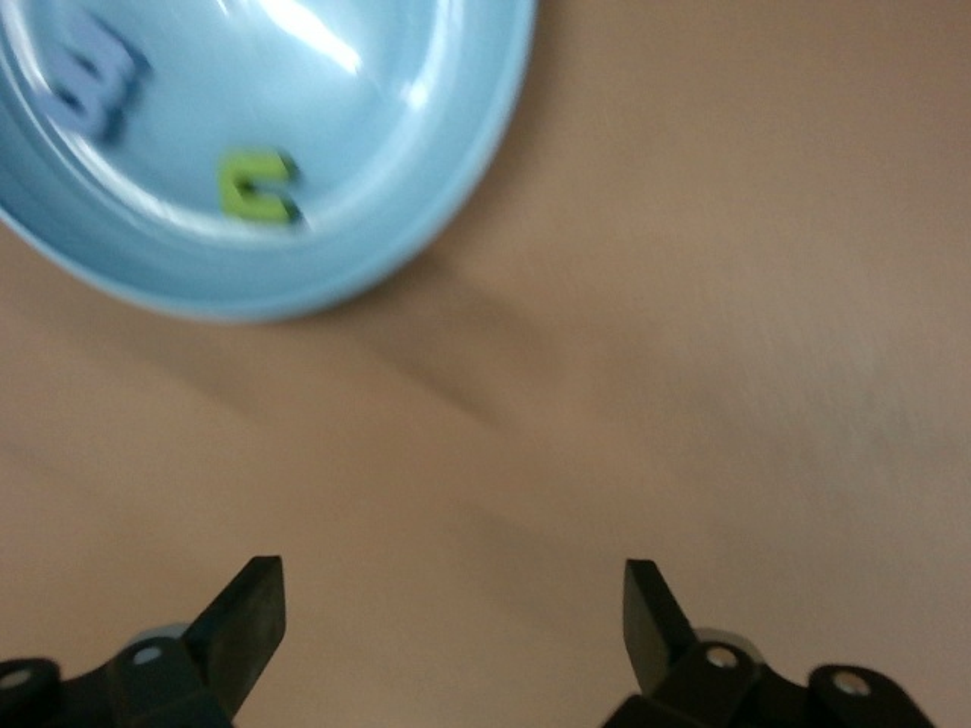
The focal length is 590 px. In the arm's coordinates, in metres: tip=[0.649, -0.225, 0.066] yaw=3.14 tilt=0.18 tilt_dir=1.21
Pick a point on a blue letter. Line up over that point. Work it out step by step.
Blue letter: at (93, 93)
Spot straight below the gripper: (475, 480)
Error right in the image ≈ -0.120 m
Error up in the image ≈ 0.144 m
Image right, in the arm's axes = (cos(yaw), sin(yaw)) = (cos(3.14), sin(3.14)) = (-1.000, 0.002)
Image up, in the arm's axes = (-sin(yaw), cos(yaw)) = (-0.002, -1.000)
Move = error right × image right + error up × image up = -0.120 × (-1.000, 0.002) + 0.144 × (-0.002, -1.000) = (0.120, -0.144) m
New position = tip + move = (0.649, -0.225) + (0.120, -0.144) = (0.769, -0.369) m
Distance to move = √(0.120² + (-0.144)²) = 0.187 m
Lined up to begin with (within 0.02 m)? 0.187 ≥ 0.02, so no
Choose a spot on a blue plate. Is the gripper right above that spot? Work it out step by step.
Blue plate: at (381, 229)
Spot straight below the gripper: (475, 480)
Error right in the image ≈ -0.026 m
Error up in the image ≈ 0.098 m
Image right, in the arm's axes = (cos(yaw), sin(yaw)) = (cos(3.14), sin(3.14)) = (-1.000, 0.002)
Image up, in the arm's axes = (-sin(yaw), cos(yaw)) = (-0.002, -1.000)
Move = error right × image right + error up × image up = -0.026 × (-1.000, 0.002) + 0.098 × (-0.002, -1.000) = (0.026, -0.098) m
New position = tip + move = (0.649, -0.225) + (0.026, -0.098) = (0.675, -0.323) m
Distance to move = √(0.026² + (-0.098)²) = 0.101 m
Lined up (within 0.02 m)? 0.101 ≥ 0.02, so no
